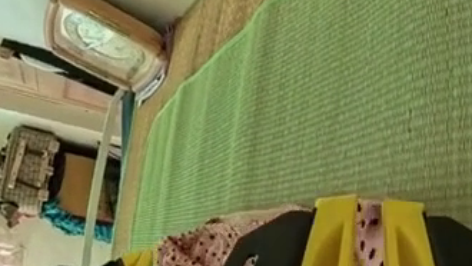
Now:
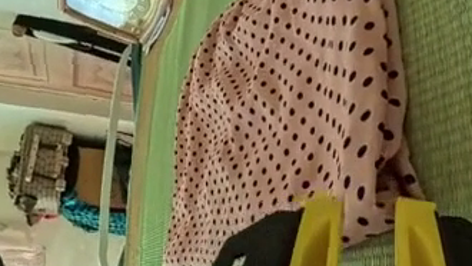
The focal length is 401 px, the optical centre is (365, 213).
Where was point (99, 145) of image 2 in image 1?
[89, 153]
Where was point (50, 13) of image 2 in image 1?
[38, 43]
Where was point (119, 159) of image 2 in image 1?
[109, 173]
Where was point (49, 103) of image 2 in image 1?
[38, 110]
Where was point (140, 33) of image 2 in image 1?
[133, 82]
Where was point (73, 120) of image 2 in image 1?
[62, 128]
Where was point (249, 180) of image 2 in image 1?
out of view
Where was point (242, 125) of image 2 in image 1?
out of view
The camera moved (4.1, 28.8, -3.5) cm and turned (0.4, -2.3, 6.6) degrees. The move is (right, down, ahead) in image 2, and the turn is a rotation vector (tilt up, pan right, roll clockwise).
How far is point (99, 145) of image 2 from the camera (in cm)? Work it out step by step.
Match in image 1: (89, 153)
Lens distortion: too large to triangulate
Depth by eye: about 244.2 cm
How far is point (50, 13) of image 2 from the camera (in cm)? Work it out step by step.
Match in image 1: (38, 43)
Lens distortion: too large to triangulate
Depth by eye: about 106.4 cm
